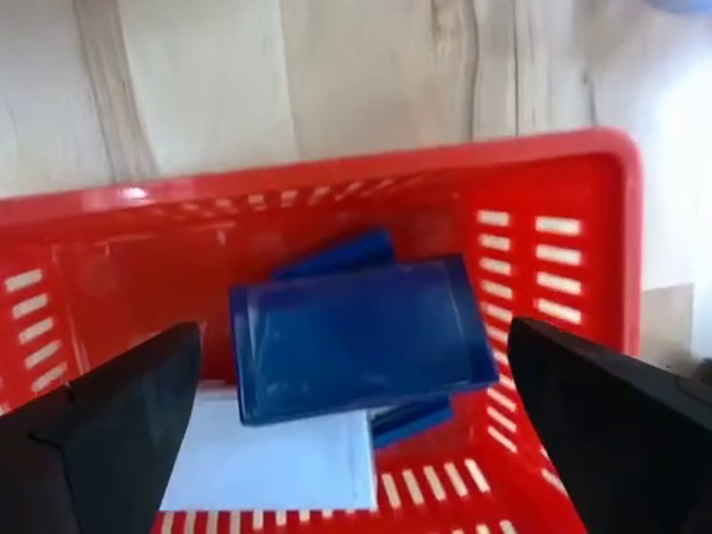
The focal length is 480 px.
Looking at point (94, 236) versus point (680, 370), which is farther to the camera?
point (680, 370)

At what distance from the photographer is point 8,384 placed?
0.373 ft

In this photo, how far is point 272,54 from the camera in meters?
0.136

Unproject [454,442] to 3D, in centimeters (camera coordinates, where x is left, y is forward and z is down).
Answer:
(-3.3, 16.8, 6.0)

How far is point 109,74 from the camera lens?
0.129 m

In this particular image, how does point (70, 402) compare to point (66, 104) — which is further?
point (66, 104)

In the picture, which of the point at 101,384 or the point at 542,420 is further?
the point at 542,420

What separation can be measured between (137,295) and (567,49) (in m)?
0.151

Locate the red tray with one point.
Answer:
(559, 282)

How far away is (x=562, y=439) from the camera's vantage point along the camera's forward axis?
9.3 centimetres

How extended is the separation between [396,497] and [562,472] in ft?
0.250

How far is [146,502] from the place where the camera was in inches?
3.16

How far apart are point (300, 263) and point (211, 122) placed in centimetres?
4.8

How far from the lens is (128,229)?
0.123 metres

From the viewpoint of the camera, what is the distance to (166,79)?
0.133 m

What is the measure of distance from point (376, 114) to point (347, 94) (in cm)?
1.0

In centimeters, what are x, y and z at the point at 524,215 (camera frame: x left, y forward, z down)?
(-4.5, 13.3, -1.4)

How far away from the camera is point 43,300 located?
129mm

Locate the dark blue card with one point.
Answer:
(358,340)
